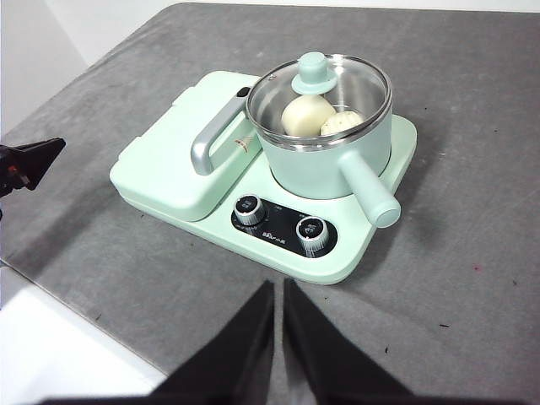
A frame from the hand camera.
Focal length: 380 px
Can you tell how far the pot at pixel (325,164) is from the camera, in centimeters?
Its depth is about 39.6 centimeters.
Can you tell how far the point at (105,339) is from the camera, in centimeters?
Its depth is about 45.7 centimeters.
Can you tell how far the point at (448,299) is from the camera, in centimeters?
Its depth is about 39.5 centimeters.
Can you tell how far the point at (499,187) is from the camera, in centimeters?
Its depth is about 46.2 centimeters.
